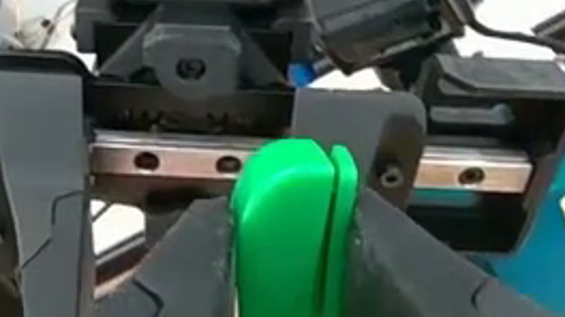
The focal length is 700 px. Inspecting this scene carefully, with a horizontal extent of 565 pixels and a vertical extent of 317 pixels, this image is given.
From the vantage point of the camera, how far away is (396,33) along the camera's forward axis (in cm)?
42.3

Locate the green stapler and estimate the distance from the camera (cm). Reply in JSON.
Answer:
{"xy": [285, 277], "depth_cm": 9.7}

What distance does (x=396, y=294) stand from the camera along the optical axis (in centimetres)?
7.6

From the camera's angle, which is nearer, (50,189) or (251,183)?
(251,183)

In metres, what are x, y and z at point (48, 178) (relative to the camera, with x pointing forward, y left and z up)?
(0.136, 0.048, -0.004)

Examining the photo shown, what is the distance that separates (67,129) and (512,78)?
4.01 inches

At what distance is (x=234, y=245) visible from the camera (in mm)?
94

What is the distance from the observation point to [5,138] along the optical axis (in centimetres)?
13.8

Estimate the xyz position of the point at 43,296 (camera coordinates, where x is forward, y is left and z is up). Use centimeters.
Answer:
(12.3, 4.3, -2.5)

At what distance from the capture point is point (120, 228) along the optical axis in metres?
0.61

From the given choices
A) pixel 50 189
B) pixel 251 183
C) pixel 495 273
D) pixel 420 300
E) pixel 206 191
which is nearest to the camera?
pixel 420 300

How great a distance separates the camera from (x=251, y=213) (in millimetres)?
91

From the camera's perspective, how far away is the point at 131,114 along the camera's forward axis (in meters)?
0.16

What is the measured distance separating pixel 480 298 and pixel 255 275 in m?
0.03

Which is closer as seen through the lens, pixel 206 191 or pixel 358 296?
pixel 358 296

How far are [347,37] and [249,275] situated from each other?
1.114 ft

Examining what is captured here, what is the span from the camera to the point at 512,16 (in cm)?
56.5

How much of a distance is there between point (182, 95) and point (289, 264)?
0.233ft
